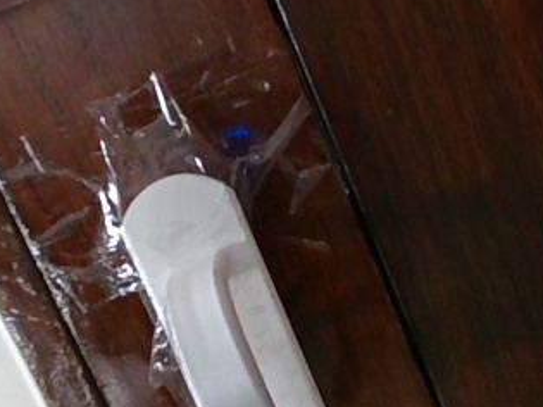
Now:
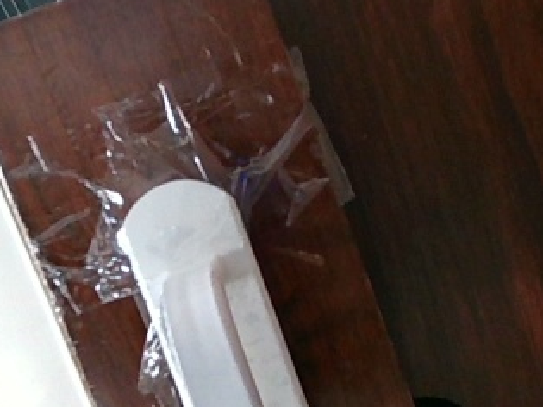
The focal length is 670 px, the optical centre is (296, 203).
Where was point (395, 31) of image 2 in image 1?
out of view
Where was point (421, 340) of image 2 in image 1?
[465, 355]
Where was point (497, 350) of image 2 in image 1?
out of view
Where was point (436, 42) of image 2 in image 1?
out of view
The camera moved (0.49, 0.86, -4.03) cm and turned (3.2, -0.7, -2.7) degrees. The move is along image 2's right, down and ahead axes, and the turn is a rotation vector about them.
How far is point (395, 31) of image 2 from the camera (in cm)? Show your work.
Match in image 1: out of view, so can't triangulate
Estimated depth ~ 20.7 cm
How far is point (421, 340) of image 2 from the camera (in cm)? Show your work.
Match in image 1: (465, 355)
Lens distortion: small
Corrected for the turn = (465, 355) rotated by (-3.2, 0.7, 2.7) degrees = (468, 404)
Parallax in y = 404 - 340 = 64 px
Pixels from centre = 404 - 203 = 201 px
Depth = (focal length * move down - pixels from centre * move ahead) / parallax = (670 * 0.86 - 201 * (-4.03)) / 64 = (576.2 - (-810.03)) / 64 = 1386.23 / 64 = 21.7 cm
